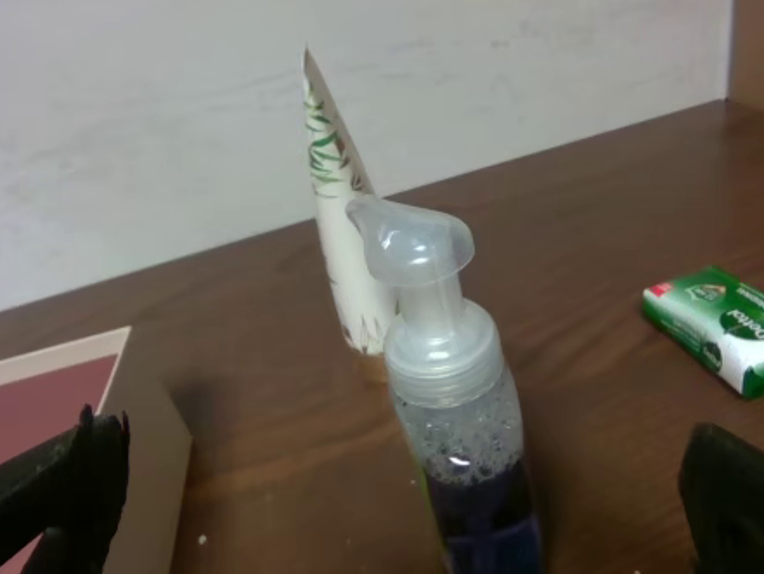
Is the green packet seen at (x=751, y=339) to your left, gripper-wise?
No.
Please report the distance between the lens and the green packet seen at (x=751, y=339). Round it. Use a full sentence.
From the lens, the green packet seen at (x=751, y=339) is about 12 in away.
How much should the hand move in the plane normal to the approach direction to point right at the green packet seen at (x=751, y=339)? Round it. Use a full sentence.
To line the gripper up with the green packet seen at (x=751, y=339) in its own frame, it should move 7 in to the right and 4 in down.
